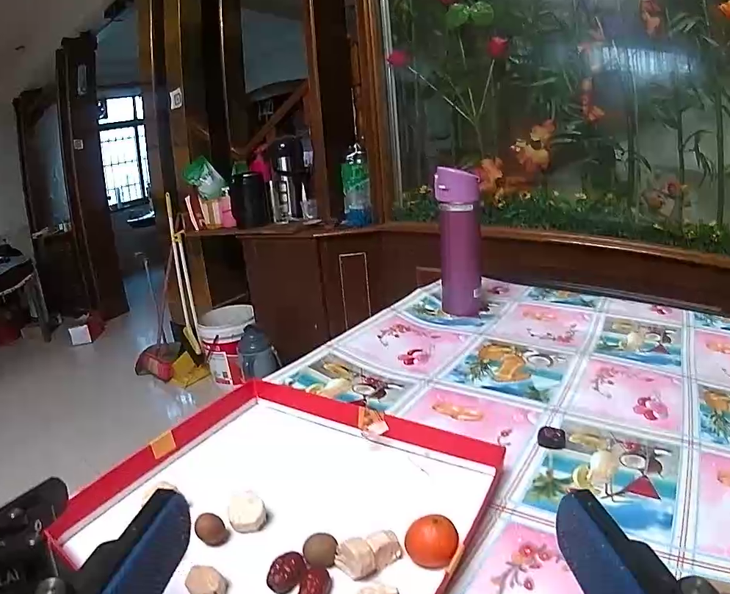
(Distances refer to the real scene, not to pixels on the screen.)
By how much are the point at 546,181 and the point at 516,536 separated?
1.34 meters

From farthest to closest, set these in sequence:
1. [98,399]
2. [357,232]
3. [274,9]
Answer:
[274,9] → [98,399] → [357,232]

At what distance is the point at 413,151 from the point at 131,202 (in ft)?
14.69

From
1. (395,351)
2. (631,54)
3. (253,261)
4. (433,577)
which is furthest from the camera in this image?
(253,261)

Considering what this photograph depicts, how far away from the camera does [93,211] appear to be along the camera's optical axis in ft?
10.26

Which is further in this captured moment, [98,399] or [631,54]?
[98,399]

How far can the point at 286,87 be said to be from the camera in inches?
198.71

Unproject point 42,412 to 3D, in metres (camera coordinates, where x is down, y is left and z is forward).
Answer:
(0.545, 1.738, 1.926)

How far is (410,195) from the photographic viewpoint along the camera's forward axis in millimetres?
1668

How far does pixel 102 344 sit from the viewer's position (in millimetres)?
2775

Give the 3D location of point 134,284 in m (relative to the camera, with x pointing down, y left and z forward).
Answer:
(-0.179, 2.155, 3.876)

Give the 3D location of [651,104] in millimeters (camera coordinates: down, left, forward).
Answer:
(-637, -871, 1114)

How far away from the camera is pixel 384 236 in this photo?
1656mm

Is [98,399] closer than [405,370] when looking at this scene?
No

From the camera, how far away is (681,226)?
1.16 m

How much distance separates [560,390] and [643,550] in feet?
1.34

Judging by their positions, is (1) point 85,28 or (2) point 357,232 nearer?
(2) point 357,232

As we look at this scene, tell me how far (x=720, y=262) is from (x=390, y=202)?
45.75 inches

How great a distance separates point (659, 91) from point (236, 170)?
1.85 meters

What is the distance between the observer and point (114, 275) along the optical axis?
335.5 centimetres

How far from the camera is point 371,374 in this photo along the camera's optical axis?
51.7 cm

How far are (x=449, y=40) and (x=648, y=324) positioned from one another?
1.25m

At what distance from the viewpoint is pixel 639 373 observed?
461 millimetres
